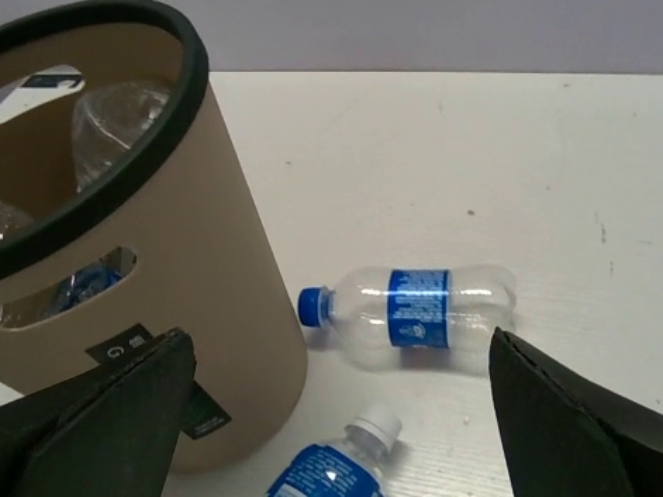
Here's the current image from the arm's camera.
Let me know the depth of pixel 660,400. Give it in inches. 13.5 in.
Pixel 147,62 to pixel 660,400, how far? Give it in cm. 38.0 cm.
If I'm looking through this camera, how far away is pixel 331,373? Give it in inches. 16.4 in.
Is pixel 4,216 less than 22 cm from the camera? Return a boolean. False
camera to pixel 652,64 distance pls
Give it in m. 0.553 m.
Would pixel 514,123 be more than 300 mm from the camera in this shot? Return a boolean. True
